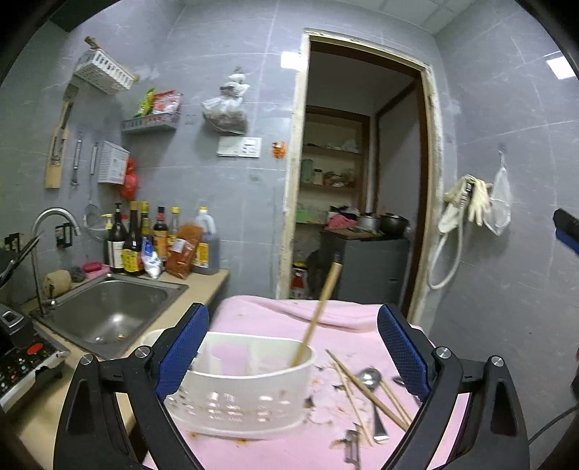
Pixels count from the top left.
Now find how far the pink cloth at [289, 322] is from the wooden-handled utensil at [318, 311]. In millimeters, please.
Answer:
Approximately 298 mm
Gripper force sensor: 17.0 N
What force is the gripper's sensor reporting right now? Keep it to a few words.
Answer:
17.0 N
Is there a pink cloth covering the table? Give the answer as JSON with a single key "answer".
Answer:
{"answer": "yes"}
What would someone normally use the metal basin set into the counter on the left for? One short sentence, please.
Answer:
It is used for washing dishes, food or hands.
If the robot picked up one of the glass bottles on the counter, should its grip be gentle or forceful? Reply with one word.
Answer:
Gentle
